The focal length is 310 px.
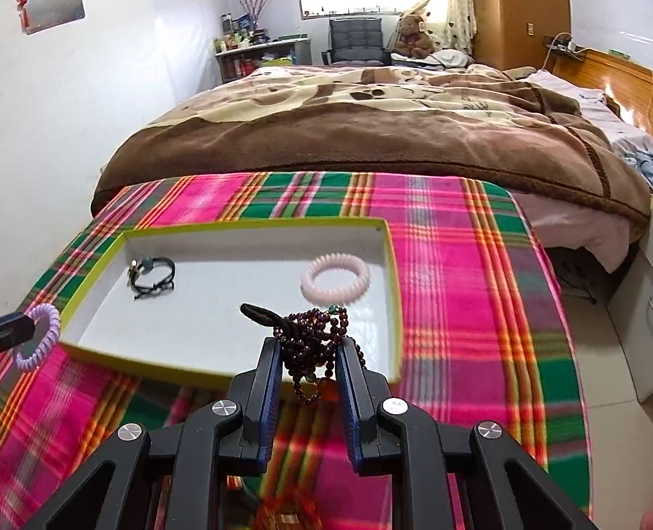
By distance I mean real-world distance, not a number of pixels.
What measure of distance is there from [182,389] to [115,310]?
0.122 m

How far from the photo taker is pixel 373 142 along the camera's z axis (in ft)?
2.184

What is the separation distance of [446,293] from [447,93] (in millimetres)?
982

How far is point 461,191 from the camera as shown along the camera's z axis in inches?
13.70

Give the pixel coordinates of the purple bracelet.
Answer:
(34, 337)

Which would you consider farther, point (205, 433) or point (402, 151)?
point (402, 151)

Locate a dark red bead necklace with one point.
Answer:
(313, 334)

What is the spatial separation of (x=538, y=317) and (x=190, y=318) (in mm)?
283

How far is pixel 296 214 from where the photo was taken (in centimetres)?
33.3

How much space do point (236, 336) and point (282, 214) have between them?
159 mm

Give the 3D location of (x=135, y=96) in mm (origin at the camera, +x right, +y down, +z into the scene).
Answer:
(-1128, -1033, 1426)

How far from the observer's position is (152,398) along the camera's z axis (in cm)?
18.2

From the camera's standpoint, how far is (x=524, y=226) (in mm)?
294

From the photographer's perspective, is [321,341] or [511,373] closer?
[321,341]

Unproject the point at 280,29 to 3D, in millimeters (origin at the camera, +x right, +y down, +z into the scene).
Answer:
(-379, -2153, 2239)

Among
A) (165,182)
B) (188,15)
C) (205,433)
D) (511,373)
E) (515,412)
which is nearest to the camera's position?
(205,433)

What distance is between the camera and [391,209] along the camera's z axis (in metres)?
0.328

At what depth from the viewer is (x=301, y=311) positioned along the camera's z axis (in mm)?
233

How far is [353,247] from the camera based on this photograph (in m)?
0.274
